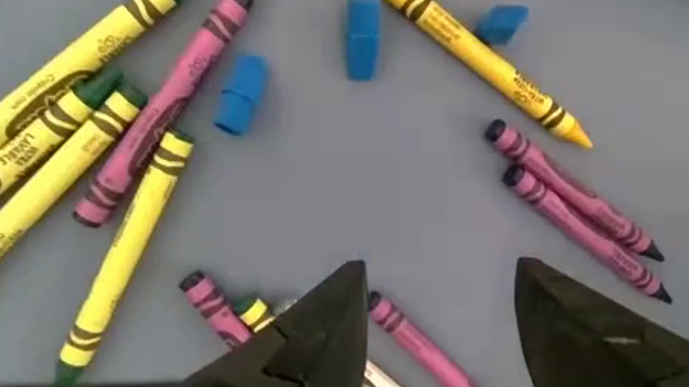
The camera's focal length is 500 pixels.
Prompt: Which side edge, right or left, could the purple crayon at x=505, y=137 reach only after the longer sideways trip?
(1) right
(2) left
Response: (2) left

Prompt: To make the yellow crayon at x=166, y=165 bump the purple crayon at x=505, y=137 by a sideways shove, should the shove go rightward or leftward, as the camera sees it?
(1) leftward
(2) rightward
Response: (2) rightward

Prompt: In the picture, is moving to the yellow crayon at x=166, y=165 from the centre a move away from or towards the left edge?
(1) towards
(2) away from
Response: (1) towards

